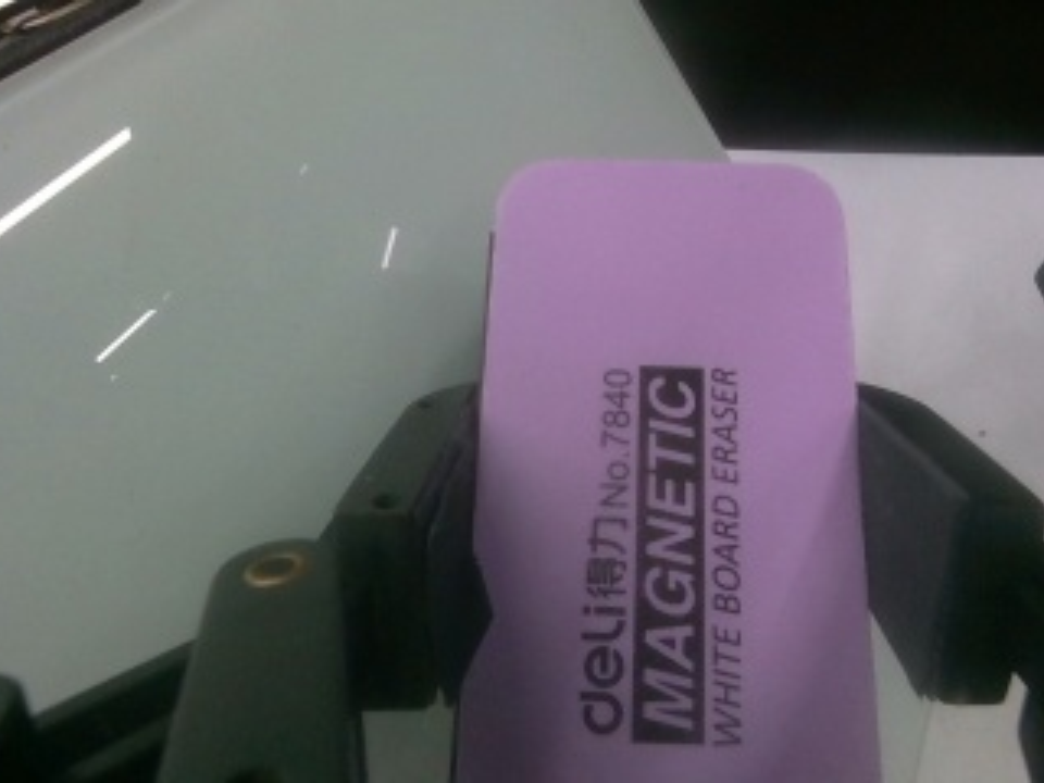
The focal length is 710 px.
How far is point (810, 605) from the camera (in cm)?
7.9
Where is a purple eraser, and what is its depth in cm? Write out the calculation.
Pixel: (673, 663)
Edges: (481, 473), (856, 473)
Size in pixels = 856 - 481 = 375 px
Actual size ≈ 4.3 cm
Depth = focal length × actual size / size in pixels = 710 × 4.3 / 375 = 8.1 cm
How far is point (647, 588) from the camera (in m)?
0.078
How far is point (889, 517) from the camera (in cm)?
7.7
